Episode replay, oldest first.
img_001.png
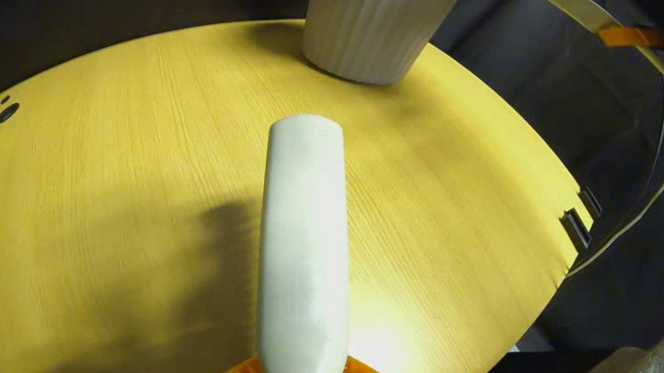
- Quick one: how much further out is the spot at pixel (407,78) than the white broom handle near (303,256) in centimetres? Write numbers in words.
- twenty-nine centimetres
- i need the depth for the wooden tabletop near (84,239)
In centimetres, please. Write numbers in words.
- fourteen centimetres
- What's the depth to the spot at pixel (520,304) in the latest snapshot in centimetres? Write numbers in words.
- twenty-two centimetres
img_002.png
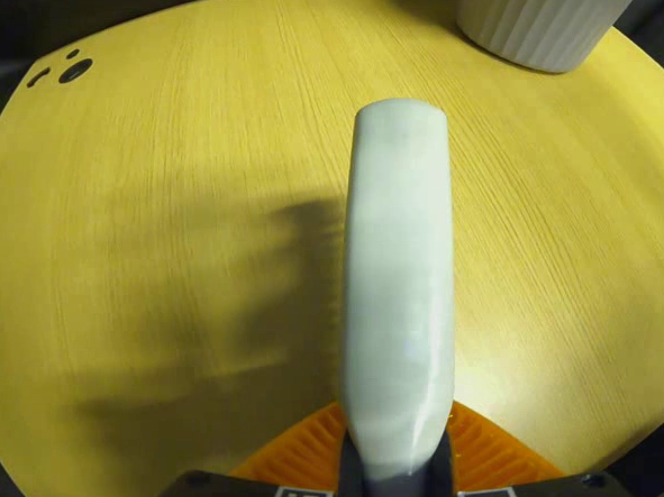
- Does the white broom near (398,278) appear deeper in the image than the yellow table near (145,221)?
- no
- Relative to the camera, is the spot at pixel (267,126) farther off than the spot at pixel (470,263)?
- yes
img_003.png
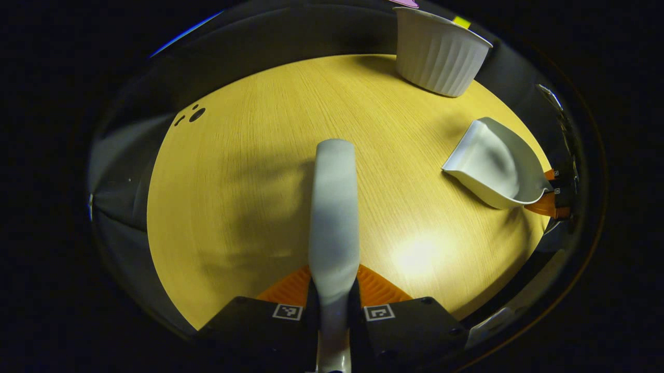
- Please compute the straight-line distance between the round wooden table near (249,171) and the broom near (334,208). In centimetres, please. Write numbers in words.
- thirteen centimetres
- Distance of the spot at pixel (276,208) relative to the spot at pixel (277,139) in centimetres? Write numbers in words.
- ten centimetres
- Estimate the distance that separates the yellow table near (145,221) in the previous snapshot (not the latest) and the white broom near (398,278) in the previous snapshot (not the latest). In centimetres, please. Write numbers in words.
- seventeen centimetres
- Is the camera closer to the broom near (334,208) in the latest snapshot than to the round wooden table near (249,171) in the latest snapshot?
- yes
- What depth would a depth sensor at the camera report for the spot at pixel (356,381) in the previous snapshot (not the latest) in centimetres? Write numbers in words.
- ten centimetres
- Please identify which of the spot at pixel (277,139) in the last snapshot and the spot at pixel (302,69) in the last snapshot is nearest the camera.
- the spot at pixel (277,139) in the last snapshot
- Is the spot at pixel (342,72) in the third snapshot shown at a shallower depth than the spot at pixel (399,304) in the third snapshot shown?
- no
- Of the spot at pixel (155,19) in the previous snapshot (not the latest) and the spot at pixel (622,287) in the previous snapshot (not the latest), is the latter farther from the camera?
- no
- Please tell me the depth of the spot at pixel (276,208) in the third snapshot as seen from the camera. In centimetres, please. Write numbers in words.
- sixteen centimetres
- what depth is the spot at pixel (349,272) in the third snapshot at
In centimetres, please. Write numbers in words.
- ten centimetres
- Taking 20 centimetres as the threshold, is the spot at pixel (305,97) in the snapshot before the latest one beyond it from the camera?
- yes
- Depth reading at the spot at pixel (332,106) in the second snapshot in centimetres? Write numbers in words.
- twenty-four centimetres
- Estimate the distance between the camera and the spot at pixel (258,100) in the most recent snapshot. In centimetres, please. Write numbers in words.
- twenty-three centimetres
